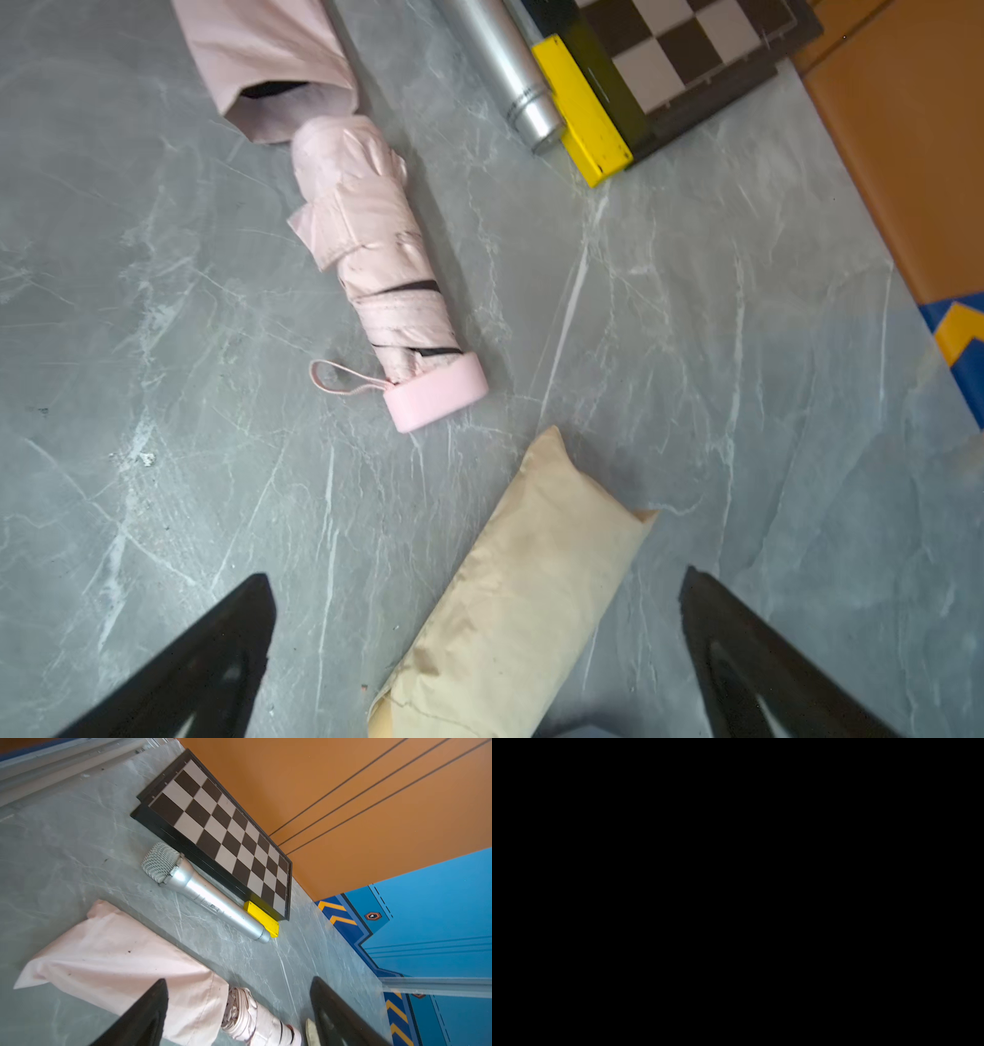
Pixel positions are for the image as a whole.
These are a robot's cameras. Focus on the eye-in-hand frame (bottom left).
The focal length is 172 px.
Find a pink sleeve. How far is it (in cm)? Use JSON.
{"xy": [120, 964], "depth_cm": 16.7}
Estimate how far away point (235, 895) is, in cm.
32.2
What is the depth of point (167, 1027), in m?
0.17
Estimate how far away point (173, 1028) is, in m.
0.18
